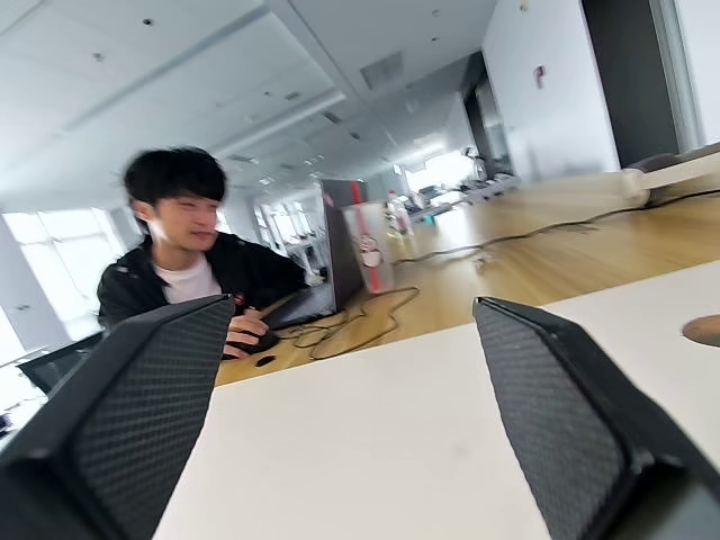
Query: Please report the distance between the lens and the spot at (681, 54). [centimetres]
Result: Roughly 131.4 centimetres from the viewpoint.
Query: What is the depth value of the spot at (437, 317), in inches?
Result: Around 17.5 inches.
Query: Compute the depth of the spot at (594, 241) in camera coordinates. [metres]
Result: Maybe 0.507 metres.
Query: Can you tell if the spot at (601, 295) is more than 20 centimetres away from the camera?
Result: yes
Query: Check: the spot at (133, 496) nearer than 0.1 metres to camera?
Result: yes
